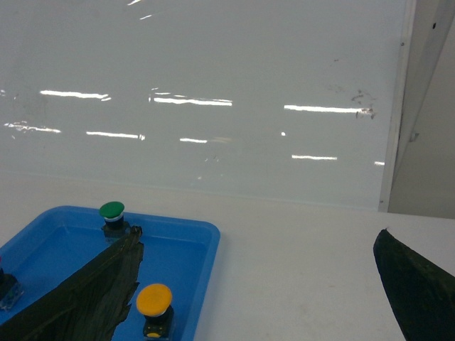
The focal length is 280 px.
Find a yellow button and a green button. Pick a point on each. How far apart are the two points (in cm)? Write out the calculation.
Yellow button: pixel (153, 300), depth ≈ 31.2 cm
Green button: pixel (111, 209), depth ≈ 44.6 cm
Difference across the image ≈ 13.3 cm
Depth difference = 44.6 - 31.2 = 13.4 cm
Straight-line distance = √(difference across the image² + depth difference²) = √(13.3² + 13.4²) = 18.9 cm
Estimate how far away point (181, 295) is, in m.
0.399
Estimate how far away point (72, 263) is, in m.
0.448
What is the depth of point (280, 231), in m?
0.521
